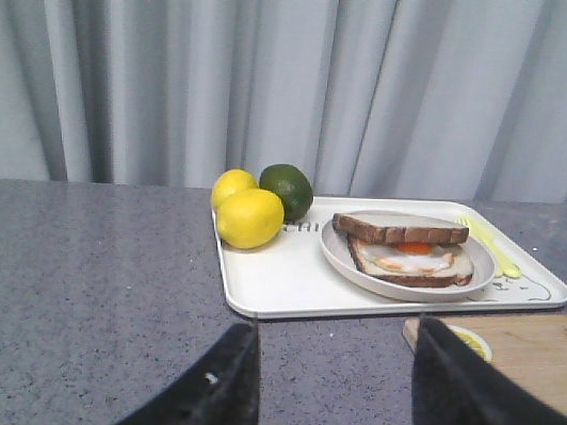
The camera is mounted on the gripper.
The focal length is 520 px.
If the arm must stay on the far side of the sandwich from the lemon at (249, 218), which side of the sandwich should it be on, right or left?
right
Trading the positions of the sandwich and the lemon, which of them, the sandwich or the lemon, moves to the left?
the sandwich
